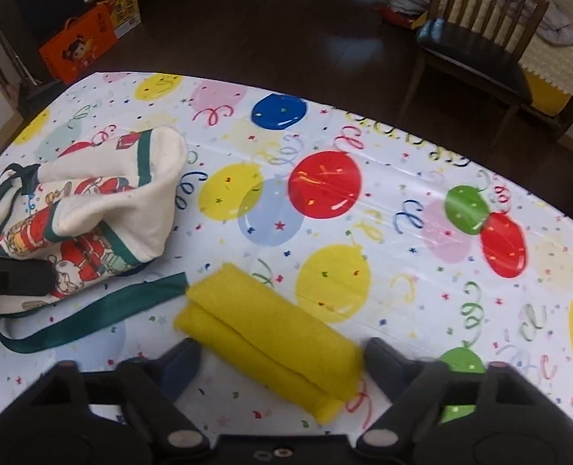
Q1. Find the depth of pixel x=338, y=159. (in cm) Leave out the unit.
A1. 21.3

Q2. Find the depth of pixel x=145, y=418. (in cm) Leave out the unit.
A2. 5.7

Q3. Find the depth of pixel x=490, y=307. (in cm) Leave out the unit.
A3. 16.7

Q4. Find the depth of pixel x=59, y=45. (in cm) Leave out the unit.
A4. 132.3

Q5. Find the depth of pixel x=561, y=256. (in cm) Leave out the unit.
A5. 18.3

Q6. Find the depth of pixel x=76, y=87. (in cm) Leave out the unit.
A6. 27.1

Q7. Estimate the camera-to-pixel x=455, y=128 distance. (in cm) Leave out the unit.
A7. 124.4

